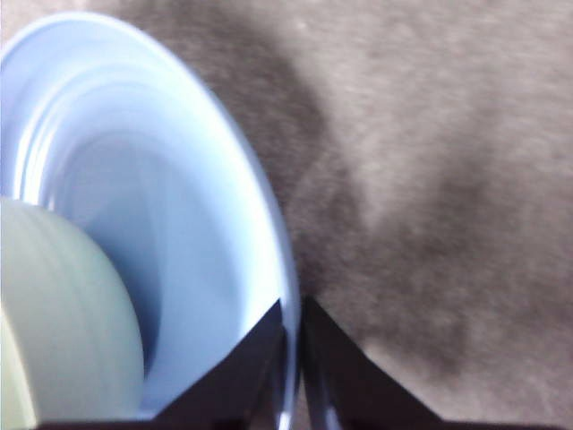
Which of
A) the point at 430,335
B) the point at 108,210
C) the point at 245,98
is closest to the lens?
the point at 430,335

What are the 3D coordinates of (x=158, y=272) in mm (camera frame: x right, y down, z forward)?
(-51, 22, 152)

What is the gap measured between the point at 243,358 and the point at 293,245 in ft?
0.153

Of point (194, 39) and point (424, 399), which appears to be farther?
point (194, 39)

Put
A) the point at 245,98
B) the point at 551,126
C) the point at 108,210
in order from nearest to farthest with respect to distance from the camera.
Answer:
the point at 551,126
the point at 245,98
the point at 108,210

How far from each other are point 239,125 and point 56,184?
3.80 inches

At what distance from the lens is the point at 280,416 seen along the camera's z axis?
103 mm

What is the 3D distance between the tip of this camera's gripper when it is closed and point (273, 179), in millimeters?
41

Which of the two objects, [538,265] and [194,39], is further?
[194,39]

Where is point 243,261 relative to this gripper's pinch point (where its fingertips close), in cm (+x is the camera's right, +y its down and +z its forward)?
(-1.7, -1.5, 0.5)

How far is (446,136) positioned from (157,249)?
0.354 feet

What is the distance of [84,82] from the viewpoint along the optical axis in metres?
0.152

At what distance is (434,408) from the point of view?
10.6 cm

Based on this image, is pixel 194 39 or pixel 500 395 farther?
pixel 194 39

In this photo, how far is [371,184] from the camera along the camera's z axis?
0.108m

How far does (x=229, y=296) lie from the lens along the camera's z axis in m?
0.134

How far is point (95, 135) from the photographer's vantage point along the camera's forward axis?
0.159 m

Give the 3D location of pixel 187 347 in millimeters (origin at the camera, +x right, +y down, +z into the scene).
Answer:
(-38, 48, 146)

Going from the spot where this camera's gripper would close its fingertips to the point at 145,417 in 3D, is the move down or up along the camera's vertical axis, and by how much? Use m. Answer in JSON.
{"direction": "down", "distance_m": 0.049}

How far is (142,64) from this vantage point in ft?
0.443

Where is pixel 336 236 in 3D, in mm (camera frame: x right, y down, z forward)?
(12, 6, 117)

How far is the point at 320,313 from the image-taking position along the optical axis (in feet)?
0.354

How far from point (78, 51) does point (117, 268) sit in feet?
0.271

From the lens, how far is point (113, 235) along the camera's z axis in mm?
164

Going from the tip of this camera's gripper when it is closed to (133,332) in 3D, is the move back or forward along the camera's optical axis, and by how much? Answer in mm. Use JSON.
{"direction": "forward", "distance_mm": 22}

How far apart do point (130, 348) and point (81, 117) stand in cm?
9.1

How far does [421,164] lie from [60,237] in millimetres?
122
